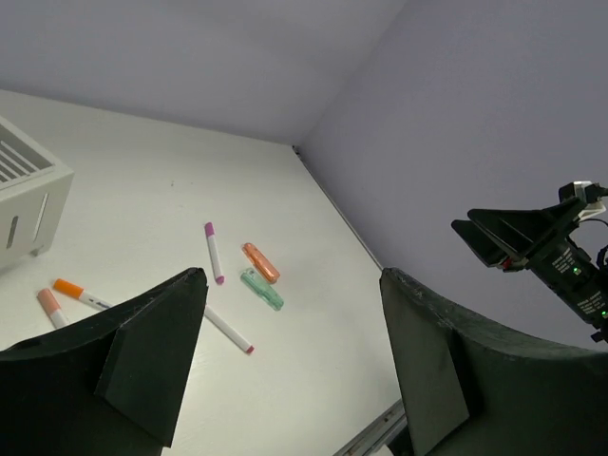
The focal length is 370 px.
Prompt: To get my fingers lined up with the white slatted box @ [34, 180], which way and how far do I move sideways (mm)? Format: JSON Positive means right.
Response: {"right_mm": -252}

Prompt: Along the approach direction, how far is the white slatted box past the fingertips (mm)? Format: JSON
Response: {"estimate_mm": 178}

